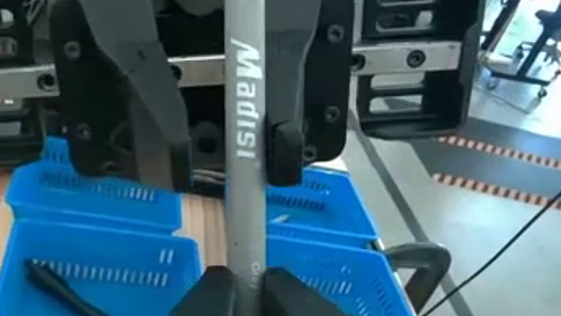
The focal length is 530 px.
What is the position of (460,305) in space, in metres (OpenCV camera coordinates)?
(0.662, 0.552, 2.041)

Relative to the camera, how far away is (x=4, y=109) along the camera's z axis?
0.586ft

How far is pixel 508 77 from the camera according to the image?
180.57 inches

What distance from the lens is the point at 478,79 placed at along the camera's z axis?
15.039ft

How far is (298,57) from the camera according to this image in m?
0.133

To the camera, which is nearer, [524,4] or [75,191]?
[75,191]

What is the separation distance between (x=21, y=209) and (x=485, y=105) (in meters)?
4.167

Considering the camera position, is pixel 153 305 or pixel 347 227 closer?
pixel 153 305

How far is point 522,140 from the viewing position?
12.351 ft

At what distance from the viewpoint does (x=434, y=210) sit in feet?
8.481

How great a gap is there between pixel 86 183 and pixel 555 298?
2.259 meters

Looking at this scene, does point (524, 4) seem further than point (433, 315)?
Yes

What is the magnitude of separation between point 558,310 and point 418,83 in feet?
7.741

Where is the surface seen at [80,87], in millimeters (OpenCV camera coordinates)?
(-58, -20, 147)

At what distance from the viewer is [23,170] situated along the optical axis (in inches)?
18.12

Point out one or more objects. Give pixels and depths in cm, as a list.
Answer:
- grey pen (243, 96): 10.2 cm

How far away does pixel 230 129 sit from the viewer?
0.338ft

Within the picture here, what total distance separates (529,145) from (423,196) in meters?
1.415
